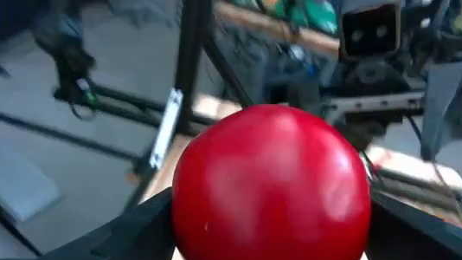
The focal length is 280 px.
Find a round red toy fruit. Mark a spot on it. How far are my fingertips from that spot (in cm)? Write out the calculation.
Where the fingertips would meet: pixel (274, 201), depth ≈ 10.9 cm
Round red toy fruit: pixel (272, 203), depth ≈ 7.3 cm
Forward = object depth − fingertip depth = 7.3 − 10.9 = -3.6 cm
Right of the fingertips ≈ -0.4 cm
Down from the fingertips ≈ -0.6 cm
Straight-line distance = √(forward² + right² + down²) = √((-3.6)² + (-0.4)² + (-0.6)²) = 3.7 cm
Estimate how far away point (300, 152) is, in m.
0.076
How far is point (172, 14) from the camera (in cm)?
302.2
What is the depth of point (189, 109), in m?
0.583
